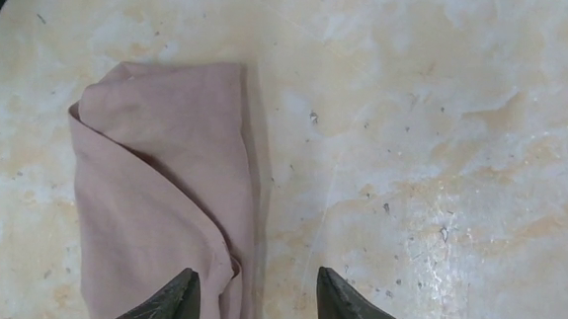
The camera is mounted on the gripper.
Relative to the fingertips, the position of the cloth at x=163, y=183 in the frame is higher.
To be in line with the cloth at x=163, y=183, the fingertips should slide 4.9 cm to the left.
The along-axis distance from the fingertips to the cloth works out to 7.0 cm.
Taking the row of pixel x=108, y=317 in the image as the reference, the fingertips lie above it.
